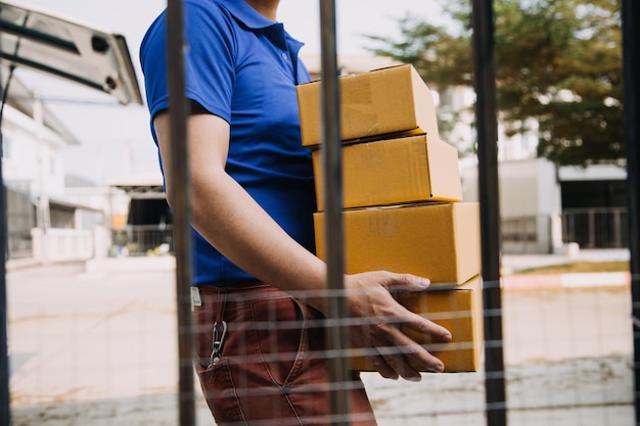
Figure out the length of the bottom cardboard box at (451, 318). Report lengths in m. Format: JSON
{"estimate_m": 0.22}
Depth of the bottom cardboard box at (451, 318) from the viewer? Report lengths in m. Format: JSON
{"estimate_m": 1.41}
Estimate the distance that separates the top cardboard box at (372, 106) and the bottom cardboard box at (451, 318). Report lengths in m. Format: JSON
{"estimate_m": 0.35}
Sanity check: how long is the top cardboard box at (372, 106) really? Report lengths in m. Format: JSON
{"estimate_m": 0.21}
